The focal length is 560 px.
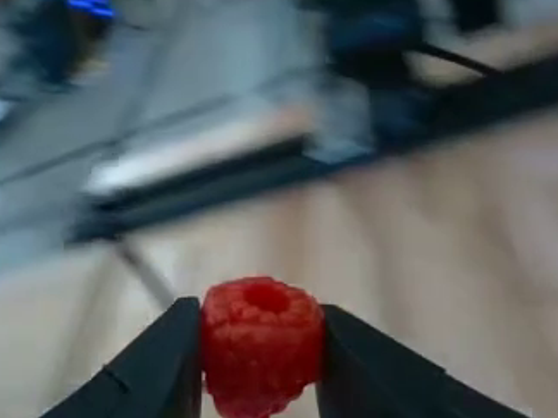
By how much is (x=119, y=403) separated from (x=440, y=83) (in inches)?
22.35

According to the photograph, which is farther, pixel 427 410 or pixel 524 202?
pixel 524 202

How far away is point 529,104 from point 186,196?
33.9cm

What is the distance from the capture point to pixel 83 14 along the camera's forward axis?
433.8 centimetres

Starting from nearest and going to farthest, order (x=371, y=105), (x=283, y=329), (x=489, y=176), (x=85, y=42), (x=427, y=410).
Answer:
(x=427, y=410) → (x=283, y=329) → (x=489, y=176) → (x=371, y=105) → (x=85, y=42)

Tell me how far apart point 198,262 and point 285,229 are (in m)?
0.09

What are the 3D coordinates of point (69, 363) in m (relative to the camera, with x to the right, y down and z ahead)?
(-0.190, 0.141, 0.483)

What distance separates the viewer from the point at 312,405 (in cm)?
36.5

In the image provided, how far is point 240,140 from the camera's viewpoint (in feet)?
2.24

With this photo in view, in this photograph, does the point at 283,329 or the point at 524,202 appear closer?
the point at 283,329

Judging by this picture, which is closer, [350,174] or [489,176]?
[489,176]

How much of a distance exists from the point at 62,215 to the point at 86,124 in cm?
104.0

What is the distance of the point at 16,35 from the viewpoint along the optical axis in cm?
409.0

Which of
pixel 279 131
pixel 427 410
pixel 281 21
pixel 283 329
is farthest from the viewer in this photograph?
pixel 281 21

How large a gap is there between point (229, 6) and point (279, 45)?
3.982 ft

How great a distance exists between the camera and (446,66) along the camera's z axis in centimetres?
59.1

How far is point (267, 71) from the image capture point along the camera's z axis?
3082 mm

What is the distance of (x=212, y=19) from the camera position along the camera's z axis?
4184 mm

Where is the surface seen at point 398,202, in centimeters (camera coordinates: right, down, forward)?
(9.9, -0.5, 49.0)

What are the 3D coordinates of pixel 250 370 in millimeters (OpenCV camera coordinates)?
(-5, 27, 93)

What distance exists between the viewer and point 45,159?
3.38 metres

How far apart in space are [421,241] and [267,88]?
2586 mm

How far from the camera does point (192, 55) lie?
377.8 centimetres
